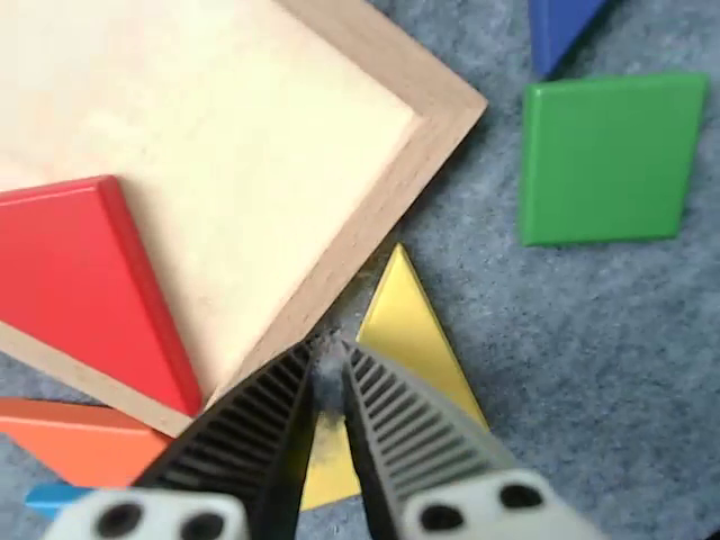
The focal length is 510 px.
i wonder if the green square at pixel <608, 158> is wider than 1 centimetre Yes
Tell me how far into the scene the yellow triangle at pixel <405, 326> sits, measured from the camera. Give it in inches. 5.1 inches
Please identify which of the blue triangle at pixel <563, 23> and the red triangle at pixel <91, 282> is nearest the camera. The blue triangle
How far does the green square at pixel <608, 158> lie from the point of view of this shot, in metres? 0.104 metres
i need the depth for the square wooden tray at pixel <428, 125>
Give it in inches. 4.2 inches
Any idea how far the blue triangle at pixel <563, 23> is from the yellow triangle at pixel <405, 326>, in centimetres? 7.4 centimetres
